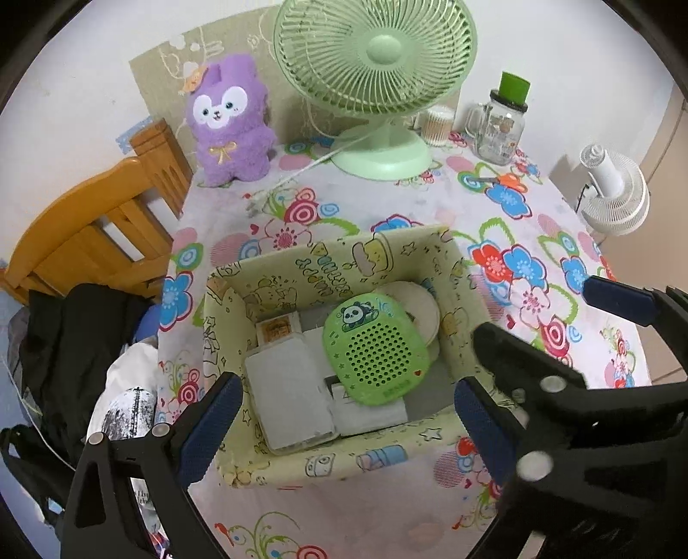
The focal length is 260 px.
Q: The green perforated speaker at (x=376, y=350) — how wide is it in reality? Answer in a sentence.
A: The breadth of the green perforated speaker at (x=376, y=350) is about 7.2 centimetres.
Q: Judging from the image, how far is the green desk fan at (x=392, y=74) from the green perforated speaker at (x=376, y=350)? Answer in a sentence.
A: The direct distance between the green desk fan at (x=392, y=74) and the green perforated speaker at (x=376, y=350) works out to 27.1 centimetres.
